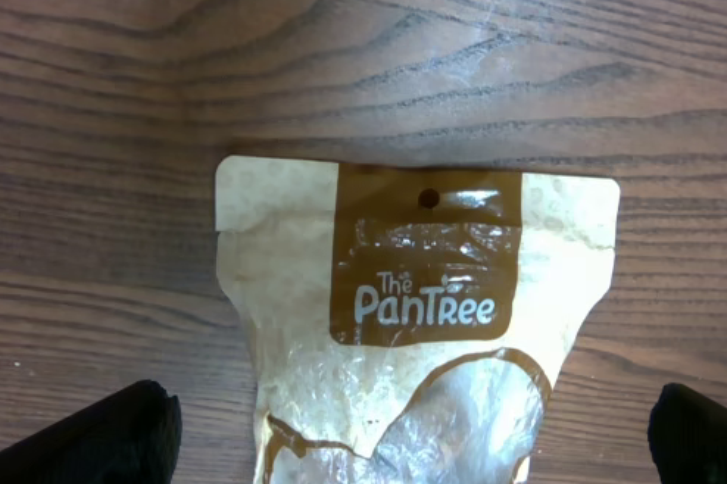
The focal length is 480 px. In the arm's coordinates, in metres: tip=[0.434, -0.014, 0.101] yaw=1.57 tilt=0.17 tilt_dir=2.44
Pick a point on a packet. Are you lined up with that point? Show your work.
Packet: pixel (415, 278)
Where the gripper would land: (372, 263)
Gap right in the image ~ 0.016 m
Gap up in the image ~ -0.006 m
Image right, in the arm's axes = (cos(yaw), sin(yaw)) = (cos(1.57), sin(1.57)) = (0.001, 1.000)
Image up, in the arm's axes = (-sin(yaw), cos(yaw)) = (-1.000, 0.001)
Move = gap right * image right + gap up * image up = 0.016 * (0.001, 1.000) + (-0.006) * (-1.000, 0.001) = (0.006, 0.016) m
Target = tip + move = (0.434, -0.014) + (0.006, 0.016) = (0.440, 0.002) m
Distance to move = sqrt(0.006**2 + 0.016**2) = 0.017 m
Lined up (within 0.02 m)? 0.017 < 0.02, so yes
